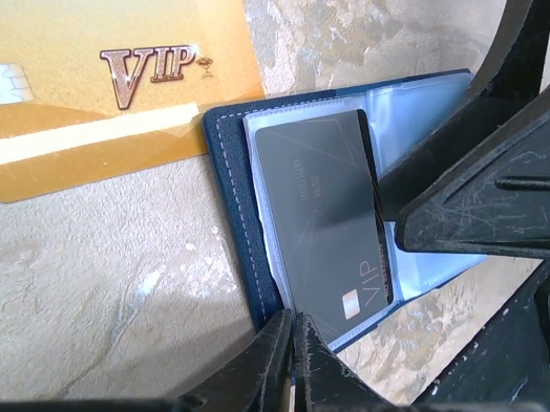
Input: In a sideways sweep starting at the far right edge of the camera view, does the gripper line up with the yellow-gold VIP card seen at (94, 89) after or before its current spot?
Output: after
Input: To look directly at the yellow-gold VIP card seen at (94, 89), should a person sharing the camera's viewpoint turn left or right?
Output: left
